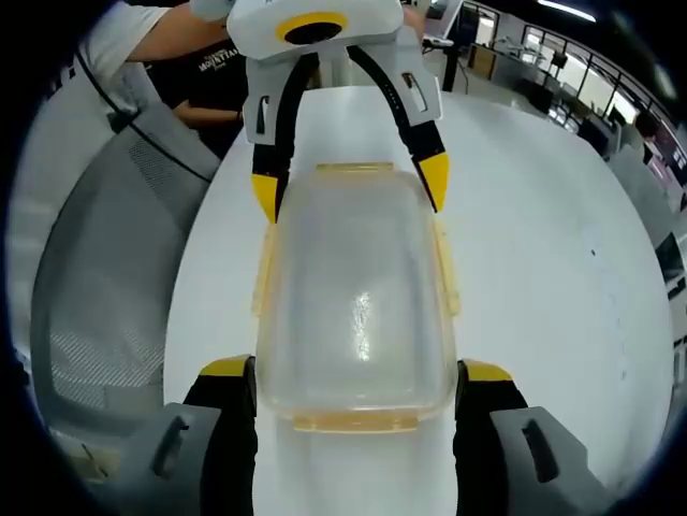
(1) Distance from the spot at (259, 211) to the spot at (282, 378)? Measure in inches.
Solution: 7.9 inches.
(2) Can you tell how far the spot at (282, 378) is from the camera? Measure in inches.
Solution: 4.4 inches.
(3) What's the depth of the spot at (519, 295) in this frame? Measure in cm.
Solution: 18.9 centimeters.
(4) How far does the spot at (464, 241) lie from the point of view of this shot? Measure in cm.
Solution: 22.0 centimeters.
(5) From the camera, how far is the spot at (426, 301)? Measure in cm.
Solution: 13.4 centimeters.
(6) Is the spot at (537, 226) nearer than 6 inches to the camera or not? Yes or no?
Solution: No.
